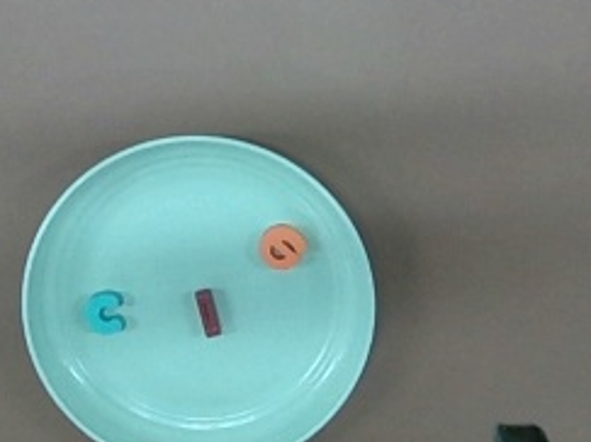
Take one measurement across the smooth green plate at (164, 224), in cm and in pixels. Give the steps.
Actual size ~ 19.6 cm
Opposite edges: (23, 304), (373, 304)
Apparent size = 373 - 23 = 350 px
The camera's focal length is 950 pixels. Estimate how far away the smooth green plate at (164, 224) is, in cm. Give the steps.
Distance = focal length * actual size / apparent size = 950 * 19.6 / 350 = 53.2 cm
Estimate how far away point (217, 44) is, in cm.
53.4
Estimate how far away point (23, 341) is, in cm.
55.5
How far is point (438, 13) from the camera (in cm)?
53.2
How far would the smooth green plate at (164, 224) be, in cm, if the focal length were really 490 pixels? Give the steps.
Distance = focal length * actual size / apparent size = 490 * 19.6 / 350 = 27.4 cm
